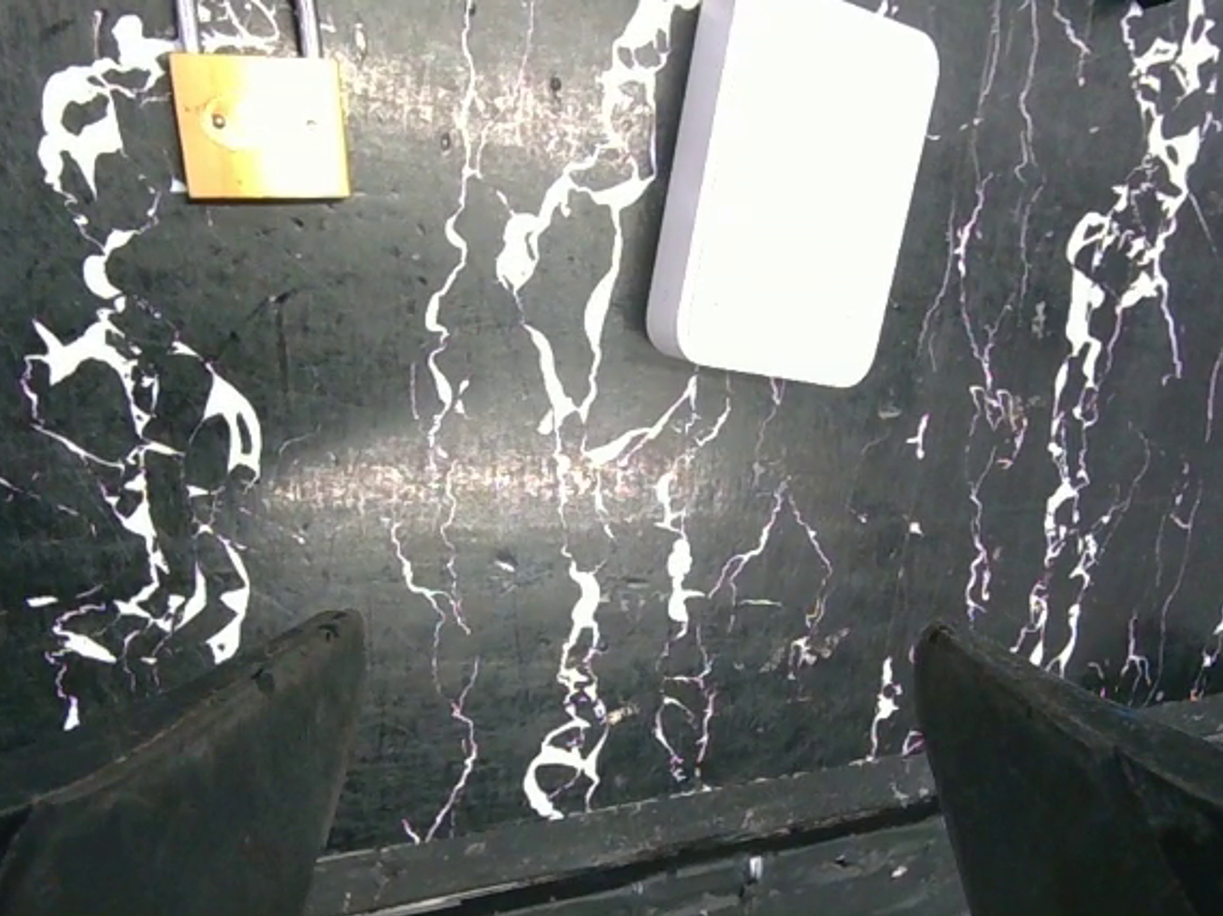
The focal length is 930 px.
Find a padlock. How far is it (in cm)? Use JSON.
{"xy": [259, 106], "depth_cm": 21.3}
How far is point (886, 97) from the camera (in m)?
0.264
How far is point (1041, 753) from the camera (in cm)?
10.2
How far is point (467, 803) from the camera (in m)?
0.300
